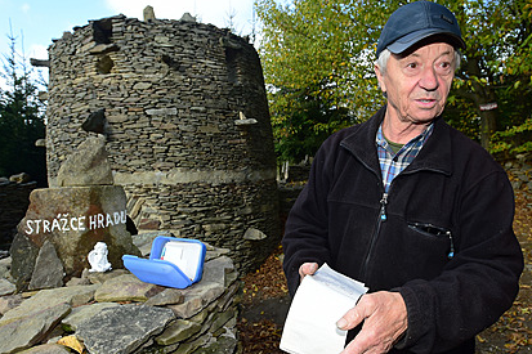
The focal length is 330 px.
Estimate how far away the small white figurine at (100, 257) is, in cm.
267.6
